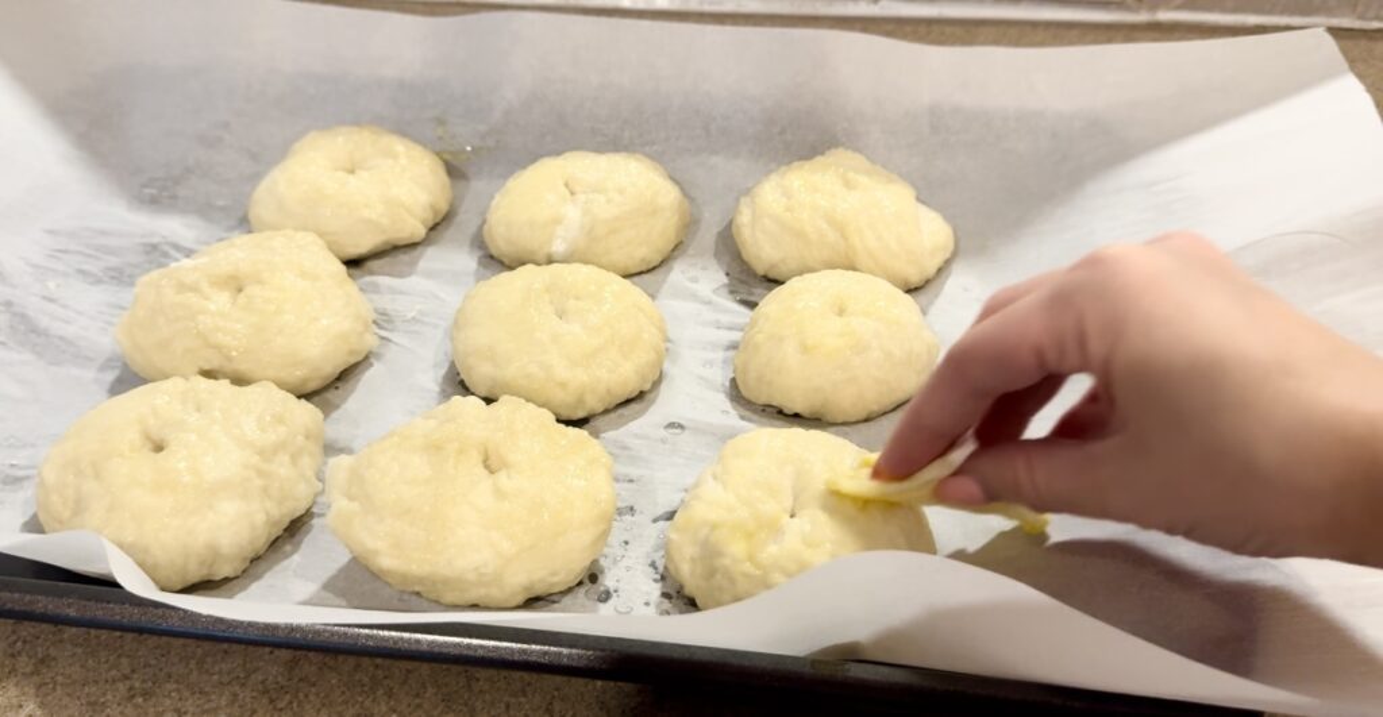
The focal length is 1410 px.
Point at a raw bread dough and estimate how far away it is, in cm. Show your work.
Position in the image: (476, 504)
Opposite edges: (332, 507), (612, 498)
Span in the image = sqrt((612 - 332)^2 + (507 - 498)^2) = 280 px
Physical span ≈ 8.3 cm
Depth = focal length * physical span / span in the image = 1410 * 8.3 / 280 = 41.8 cm
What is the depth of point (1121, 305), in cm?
29.5
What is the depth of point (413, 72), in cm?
57.6
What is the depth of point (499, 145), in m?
0.573
